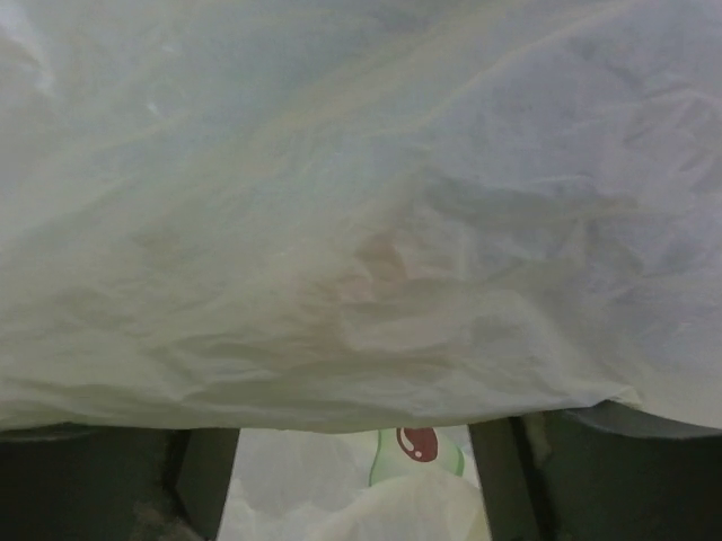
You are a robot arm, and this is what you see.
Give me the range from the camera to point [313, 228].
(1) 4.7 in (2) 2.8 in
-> 2
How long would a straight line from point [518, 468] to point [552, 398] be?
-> 0.8 in.
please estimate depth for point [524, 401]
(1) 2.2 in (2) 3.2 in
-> 2
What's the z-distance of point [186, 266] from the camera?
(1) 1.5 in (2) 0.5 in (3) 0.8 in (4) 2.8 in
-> 4
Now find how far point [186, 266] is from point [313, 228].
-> 0.8 in.
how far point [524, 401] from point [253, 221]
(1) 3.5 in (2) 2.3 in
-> 2
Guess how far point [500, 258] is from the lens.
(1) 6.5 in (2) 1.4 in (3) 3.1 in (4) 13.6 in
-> 3
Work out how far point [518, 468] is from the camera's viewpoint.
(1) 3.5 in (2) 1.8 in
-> 1
